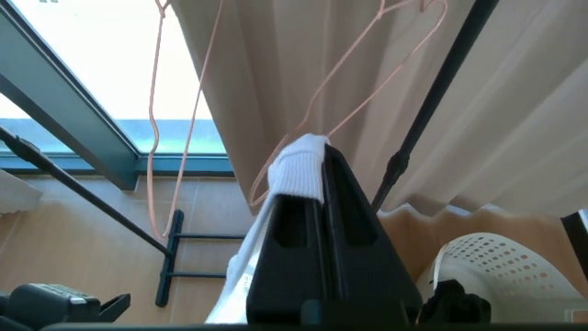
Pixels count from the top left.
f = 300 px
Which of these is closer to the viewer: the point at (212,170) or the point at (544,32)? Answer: The point at (544,32).
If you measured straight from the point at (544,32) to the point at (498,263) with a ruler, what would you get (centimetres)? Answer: Around 86.7 cm.
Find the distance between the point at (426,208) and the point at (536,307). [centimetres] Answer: Roughly 49.0 cm in a straight line.
